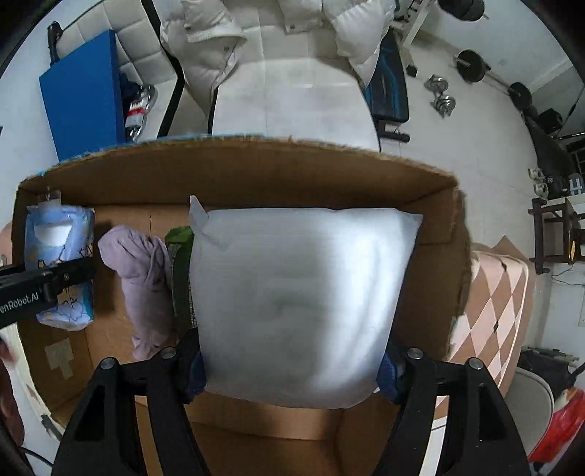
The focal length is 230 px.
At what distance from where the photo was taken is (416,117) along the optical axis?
0.934 metres

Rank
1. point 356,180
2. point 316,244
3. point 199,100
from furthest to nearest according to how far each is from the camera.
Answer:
point 199,100 > point 356,180 > point 316,244

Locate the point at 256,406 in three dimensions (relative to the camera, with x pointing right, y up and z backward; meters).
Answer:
(-0.032, -0.151, -0.176)

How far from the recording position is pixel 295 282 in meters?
0.082

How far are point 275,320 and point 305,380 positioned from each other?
0.030 metres

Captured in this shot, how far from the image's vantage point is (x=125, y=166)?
0.090 metres

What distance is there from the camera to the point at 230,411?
0.176 m

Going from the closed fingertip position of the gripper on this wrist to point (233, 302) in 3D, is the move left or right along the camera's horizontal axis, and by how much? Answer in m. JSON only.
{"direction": "left", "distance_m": 0.023}

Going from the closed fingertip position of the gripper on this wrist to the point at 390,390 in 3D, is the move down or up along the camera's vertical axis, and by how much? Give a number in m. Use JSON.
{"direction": "down", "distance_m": 0.019}

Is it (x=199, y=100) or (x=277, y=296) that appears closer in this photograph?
(x=277, y=296)

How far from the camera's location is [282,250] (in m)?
0.082

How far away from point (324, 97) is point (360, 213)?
1.767ft

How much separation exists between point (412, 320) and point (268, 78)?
627 mm

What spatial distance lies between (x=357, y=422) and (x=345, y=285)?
0.159 meters

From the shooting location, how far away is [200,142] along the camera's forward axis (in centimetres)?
7.6

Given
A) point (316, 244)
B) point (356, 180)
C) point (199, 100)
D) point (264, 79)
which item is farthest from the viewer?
point (199, 100)

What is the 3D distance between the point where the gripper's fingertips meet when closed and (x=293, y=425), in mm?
152

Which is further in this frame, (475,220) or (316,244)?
(475,220)

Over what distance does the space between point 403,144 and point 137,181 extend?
45.13 inches

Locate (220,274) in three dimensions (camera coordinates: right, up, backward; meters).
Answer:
(-0.027, -0.010, -0.084)

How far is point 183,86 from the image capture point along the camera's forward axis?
1.739 ft

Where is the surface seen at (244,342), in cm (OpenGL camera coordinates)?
(-1.8, -3.7, -8.3)

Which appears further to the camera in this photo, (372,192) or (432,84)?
(432,84)

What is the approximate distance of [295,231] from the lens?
0.083 meters

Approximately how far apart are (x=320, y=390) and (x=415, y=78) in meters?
1.605

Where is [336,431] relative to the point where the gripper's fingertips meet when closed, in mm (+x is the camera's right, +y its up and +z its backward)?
(49, -161, -51)

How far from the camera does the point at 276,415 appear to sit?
17.7 cm
